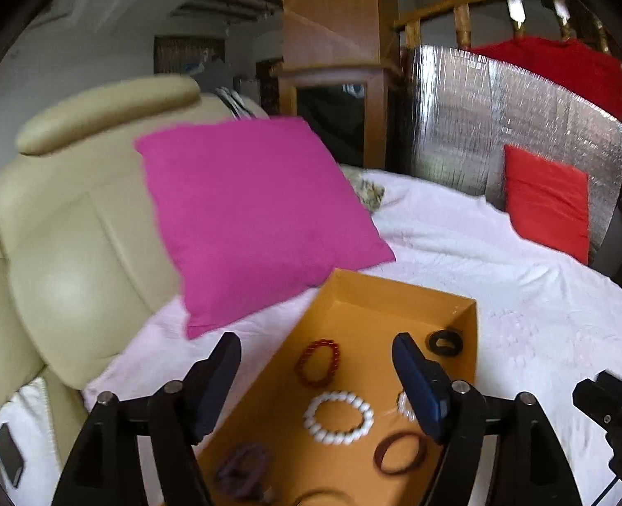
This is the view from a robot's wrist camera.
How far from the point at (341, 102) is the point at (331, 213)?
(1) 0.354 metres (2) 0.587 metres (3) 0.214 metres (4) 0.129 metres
2
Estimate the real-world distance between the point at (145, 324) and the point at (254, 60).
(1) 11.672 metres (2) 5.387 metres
2
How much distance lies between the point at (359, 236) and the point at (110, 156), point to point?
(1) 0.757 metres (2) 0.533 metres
2
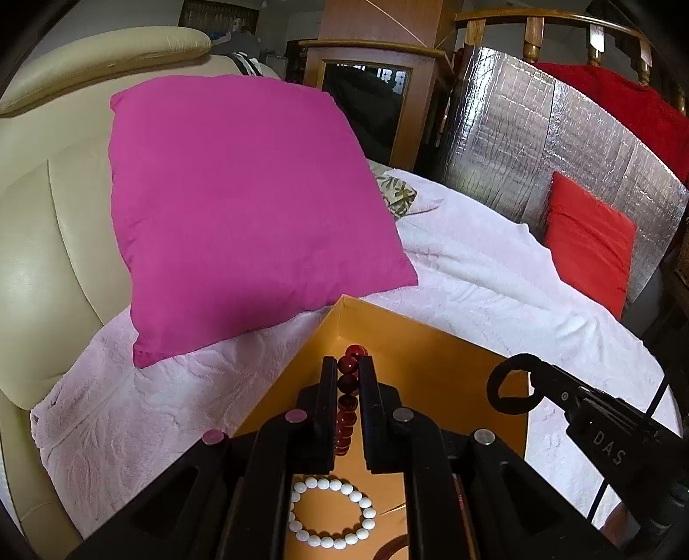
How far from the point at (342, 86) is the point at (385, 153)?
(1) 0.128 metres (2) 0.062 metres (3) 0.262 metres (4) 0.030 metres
3
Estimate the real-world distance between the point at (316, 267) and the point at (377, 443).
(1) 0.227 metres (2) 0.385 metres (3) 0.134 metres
1
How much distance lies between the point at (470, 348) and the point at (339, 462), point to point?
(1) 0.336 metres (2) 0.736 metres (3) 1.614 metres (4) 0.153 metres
4
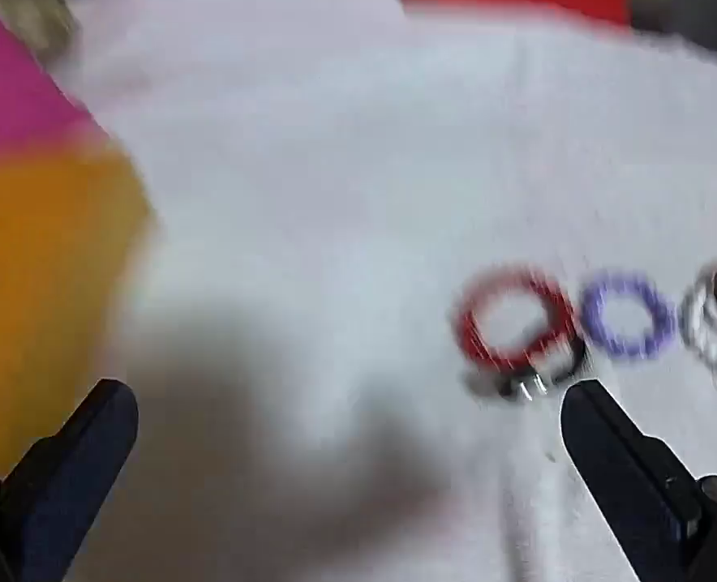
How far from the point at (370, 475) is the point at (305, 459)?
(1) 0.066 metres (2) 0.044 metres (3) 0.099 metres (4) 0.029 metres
4
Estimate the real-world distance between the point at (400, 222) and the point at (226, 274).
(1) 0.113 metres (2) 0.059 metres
1
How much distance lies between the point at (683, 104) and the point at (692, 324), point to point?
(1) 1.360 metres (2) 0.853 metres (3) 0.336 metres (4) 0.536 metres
3
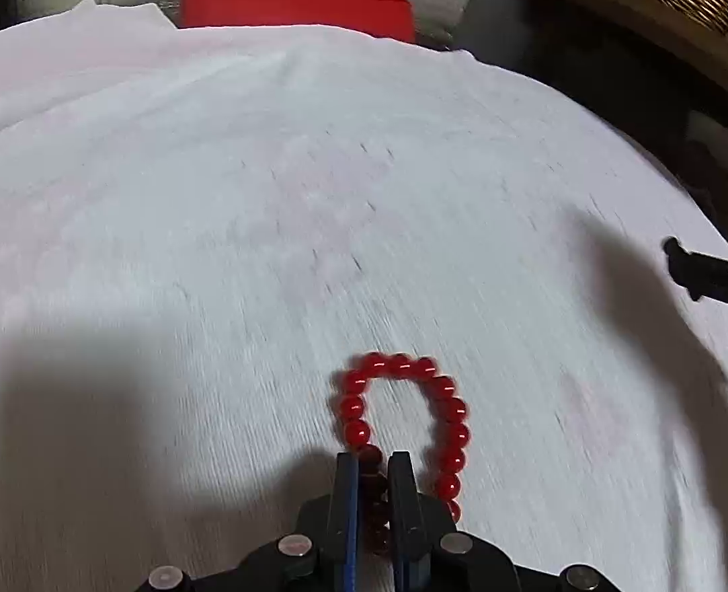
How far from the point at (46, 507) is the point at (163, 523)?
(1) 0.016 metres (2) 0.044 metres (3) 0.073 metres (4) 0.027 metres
2
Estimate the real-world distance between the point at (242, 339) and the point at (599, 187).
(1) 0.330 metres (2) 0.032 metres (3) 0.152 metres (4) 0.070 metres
1
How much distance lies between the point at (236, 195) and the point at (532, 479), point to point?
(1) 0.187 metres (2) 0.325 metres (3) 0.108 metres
1
